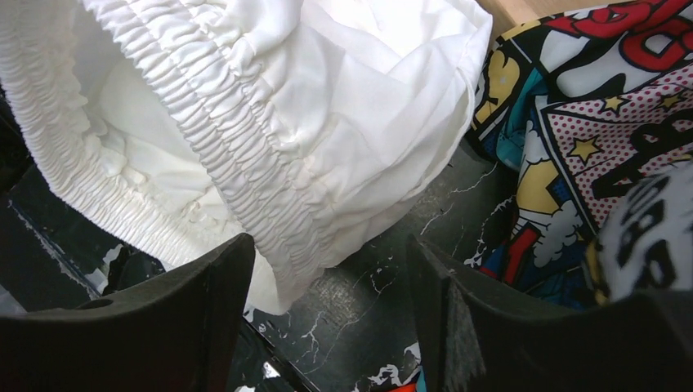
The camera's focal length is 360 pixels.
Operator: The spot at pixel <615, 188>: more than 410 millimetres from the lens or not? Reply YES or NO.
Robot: NO
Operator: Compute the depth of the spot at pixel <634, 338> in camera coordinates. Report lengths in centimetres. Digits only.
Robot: 3.7
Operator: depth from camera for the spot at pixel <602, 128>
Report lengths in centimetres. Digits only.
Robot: 21.8
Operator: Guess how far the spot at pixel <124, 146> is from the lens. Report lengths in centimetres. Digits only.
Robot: 23.7
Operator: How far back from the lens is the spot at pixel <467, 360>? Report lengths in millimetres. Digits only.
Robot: 75
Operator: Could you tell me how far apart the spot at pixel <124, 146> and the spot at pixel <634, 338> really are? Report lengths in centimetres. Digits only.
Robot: 27.4
